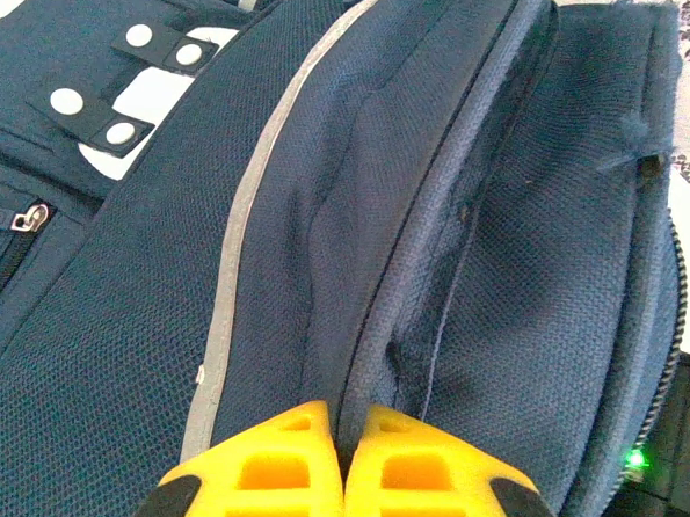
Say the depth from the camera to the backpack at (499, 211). 11.6 cm, roughly.
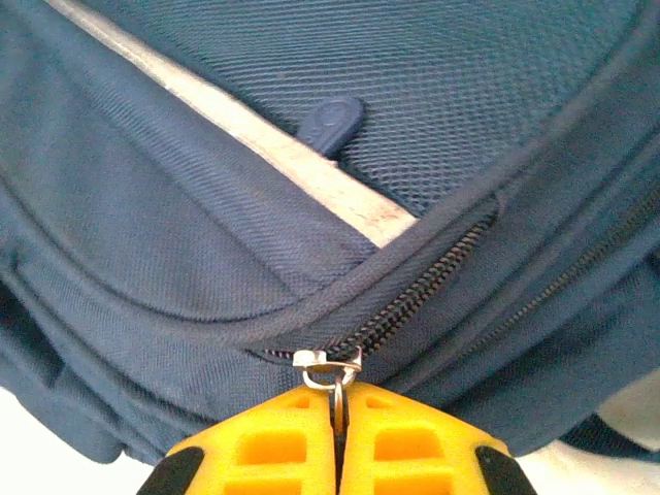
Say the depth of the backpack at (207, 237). 10.2 cm, roughly.
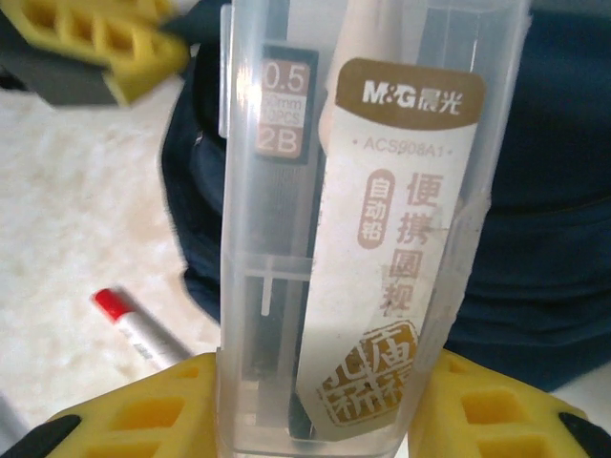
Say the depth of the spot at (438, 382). 7.4 cm, roughly.
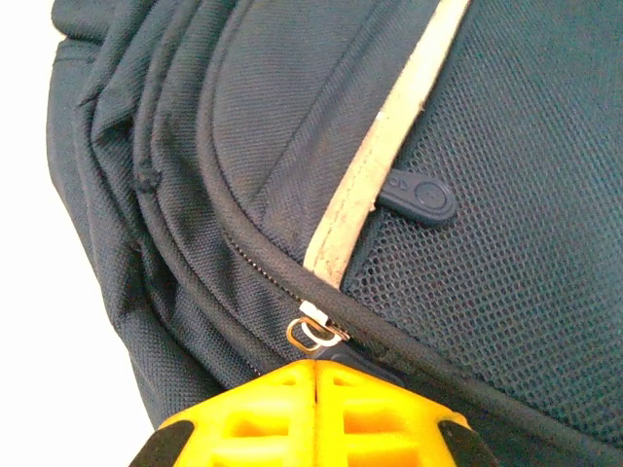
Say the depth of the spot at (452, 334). 8.6 cm, roughly.
